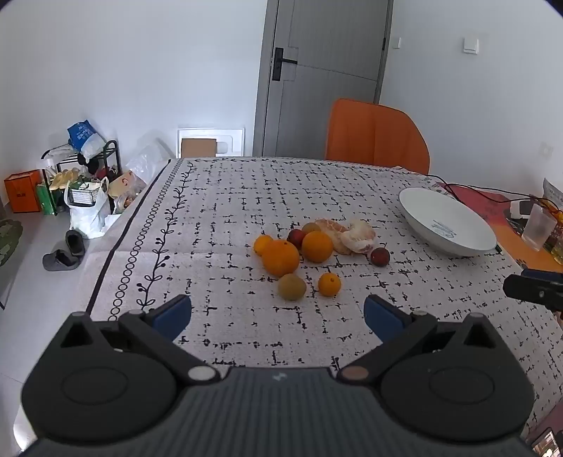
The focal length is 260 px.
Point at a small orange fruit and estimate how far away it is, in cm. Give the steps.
Location: (329, 283)
Edges: (317, 284), (341, 284)
Size in pixels = 341 − 317 = 24 px
Physical size ≈ 2.5 cm
Distance = focal length × physical size ÷ size in pixels = 260 × 2.5 ÷ 24 = 27.1 cm
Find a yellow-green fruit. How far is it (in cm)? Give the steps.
Location: (292, 288)
Edges: (278, 287), (306, 287)
Size in pixels = 306 − 278 = 28 px
Physical size ≈ 2.8 cm
Distance = focal length × physical size ÷ size in pixels = 260 × 2.8 ÷ 28 = 26.0 cm
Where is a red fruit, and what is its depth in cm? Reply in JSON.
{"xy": [380, 256], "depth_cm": 31.4}
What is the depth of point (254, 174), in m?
0.513
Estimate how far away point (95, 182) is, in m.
1.327
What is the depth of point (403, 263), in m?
0.329
